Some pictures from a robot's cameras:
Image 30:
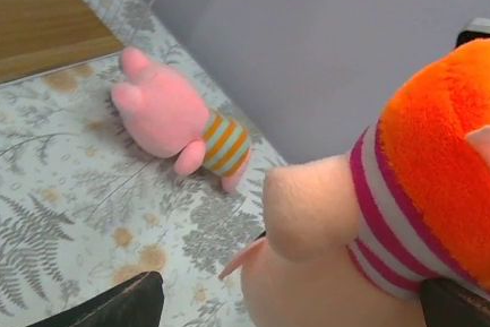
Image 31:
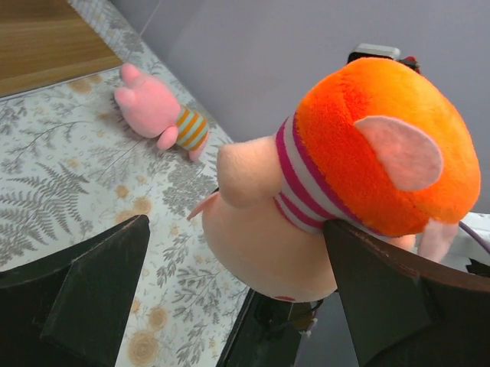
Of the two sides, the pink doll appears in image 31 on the left.
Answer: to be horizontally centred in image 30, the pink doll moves right.
